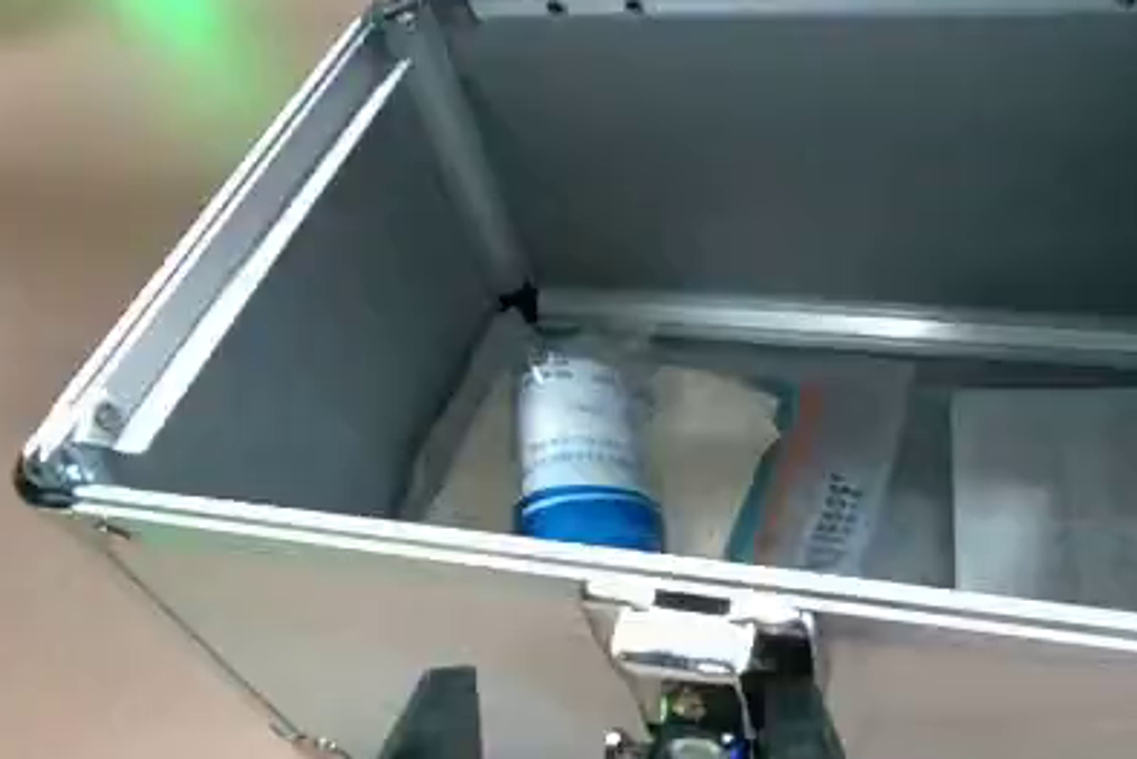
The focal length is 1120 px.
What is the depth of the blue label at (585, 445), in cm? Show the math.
Physical size ~ 3.1 cm
Edge pixels: (517, 445), (644, 445)
Size in the image = 644 - 517 = 127 px
Distance from the camera = focal length * physical size / size in the image = 1120 * 3.1 / 127 = 27.3 cm
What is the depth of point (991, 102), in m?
0.26
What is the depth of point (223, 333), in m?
0.22
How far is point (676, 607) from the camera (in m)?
0.15
